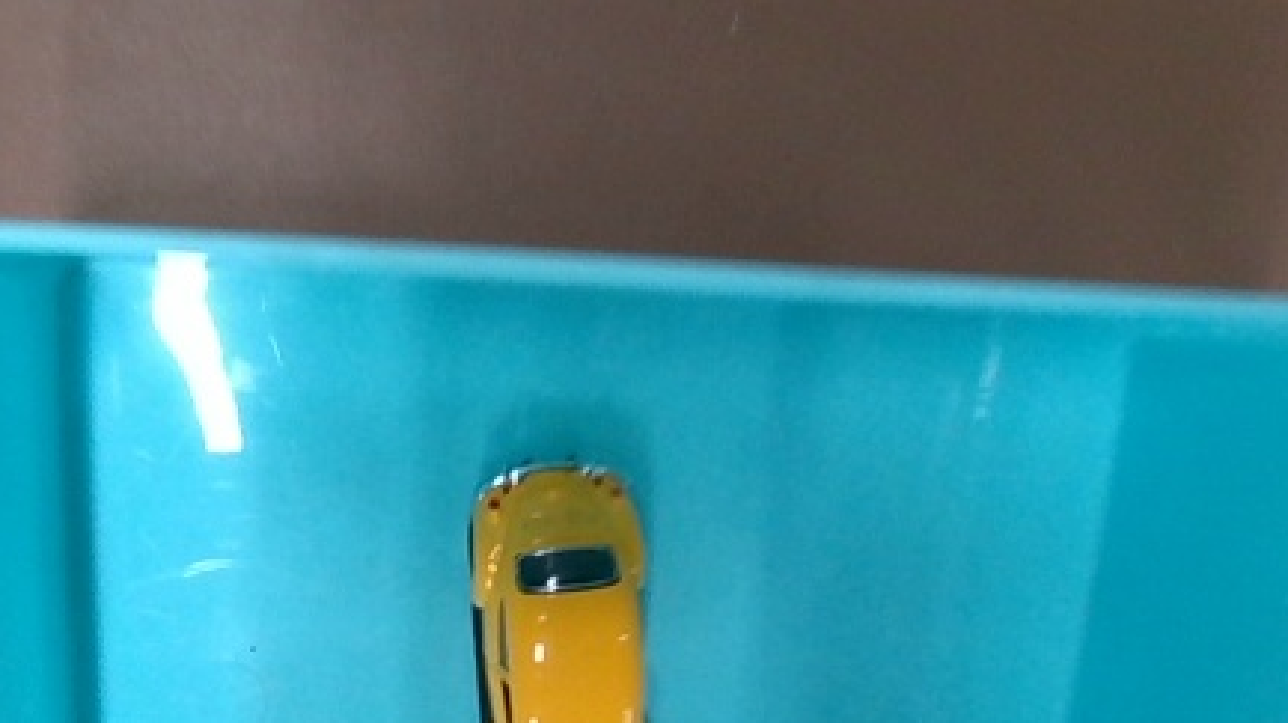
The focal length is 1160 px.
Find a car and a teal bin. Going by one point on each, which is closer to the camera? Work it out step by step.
Car: at (557, 548), depth ≈ 28.2 cm
Teal bin: at (1033, 605), depth ≈ 35.2 cm
Compare the depths: 28.2 < 35.2
Answer: car
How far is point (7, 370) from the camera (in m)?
0.260
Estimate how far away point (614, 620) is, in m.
0.287
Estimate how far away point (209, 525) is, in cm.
30.7
